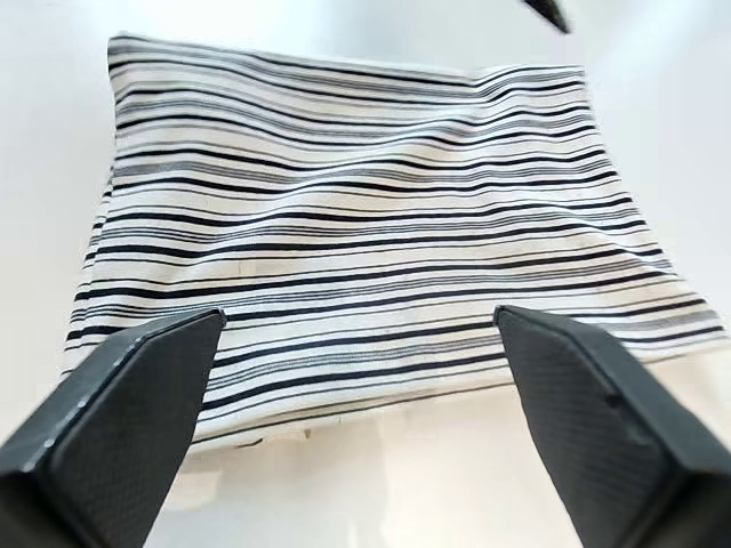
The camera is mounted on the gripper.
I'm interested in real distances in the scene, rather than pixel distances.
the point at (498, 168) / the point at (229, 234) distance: 18 centimetres
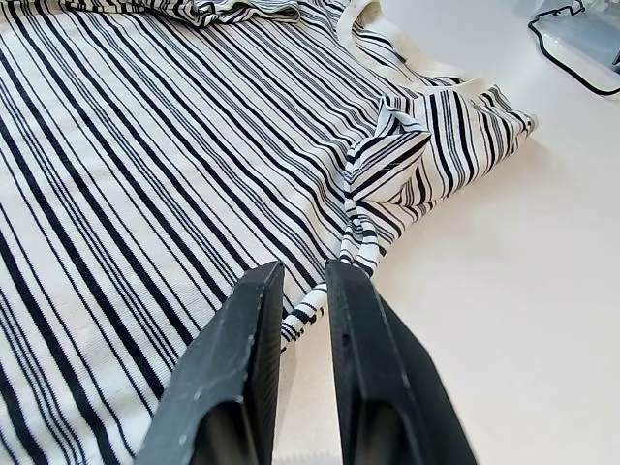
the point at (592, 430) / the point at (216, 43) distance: 34 centimetres
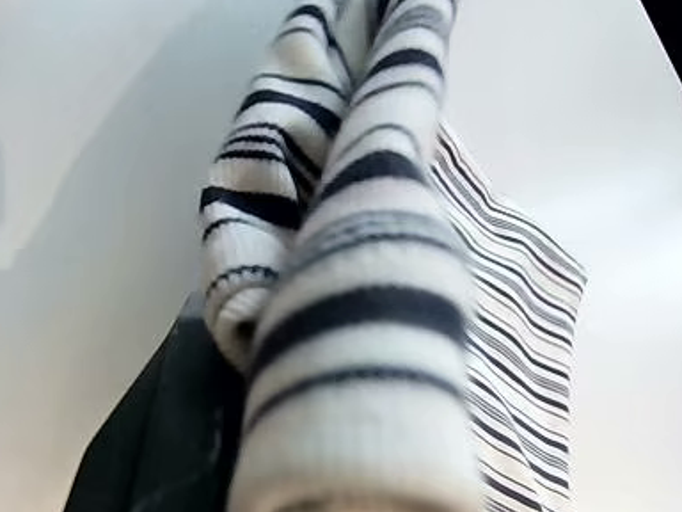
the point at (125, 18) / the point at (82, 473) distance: 16 centimetres
